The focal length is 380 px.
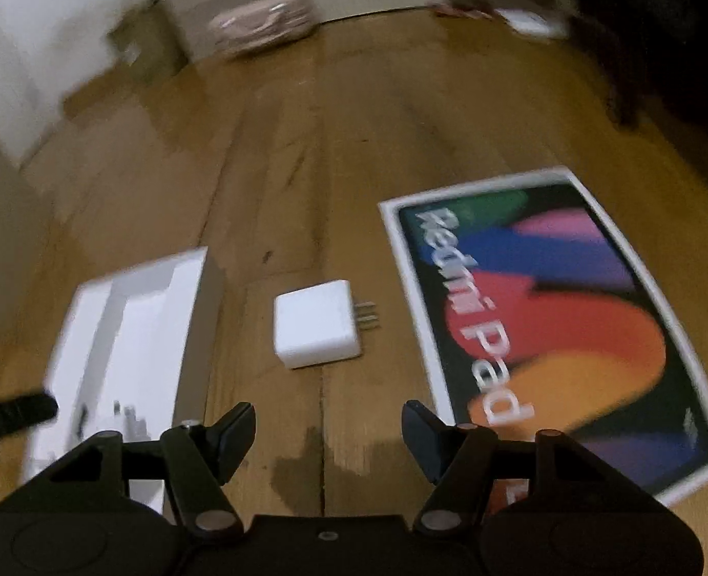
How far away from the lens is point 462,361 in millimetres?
204

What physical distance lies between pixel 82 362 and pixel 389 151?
1.238ft

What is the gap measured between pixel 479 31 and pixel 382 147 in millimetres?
622

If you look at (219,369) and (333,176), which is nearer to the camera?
(219,369)

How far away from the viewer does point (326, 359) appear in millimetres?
248

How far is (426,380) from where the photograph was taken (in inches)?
9.04

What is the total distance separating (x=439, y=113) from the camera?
45.4 centimetres

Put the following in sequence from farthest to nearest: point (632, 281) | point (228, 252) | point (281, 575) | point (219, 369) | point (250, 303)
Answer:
point (228, 252) > point (250, 303) > point (219, 369) > point (632, 281) > point (281, 575)

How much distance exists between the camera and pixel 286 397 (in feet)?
0.786

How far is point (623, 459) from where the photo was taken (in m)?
0.147

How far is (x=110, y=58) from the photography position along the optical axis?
1.182 metres

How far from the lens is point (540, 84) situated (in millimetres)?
491

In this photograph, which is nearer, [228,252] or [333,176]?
[228,252]

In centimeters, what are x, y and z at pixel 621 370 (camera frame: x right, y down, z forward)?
(15.5, 4.3, 17.8)

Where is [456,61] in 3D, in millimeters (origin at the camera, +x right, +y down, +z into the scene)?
(188, -408, 586)

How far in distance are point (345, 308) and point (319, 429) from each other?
0.260ft

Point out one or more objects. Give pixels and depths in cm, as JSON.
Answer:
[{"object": "Redmi Pad box", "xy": [555, 326], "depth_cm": 20.5}, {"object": "wooden floor", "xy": [257, 172], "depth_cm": 43.5}]

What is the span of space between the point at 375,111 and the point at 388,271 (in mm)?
299
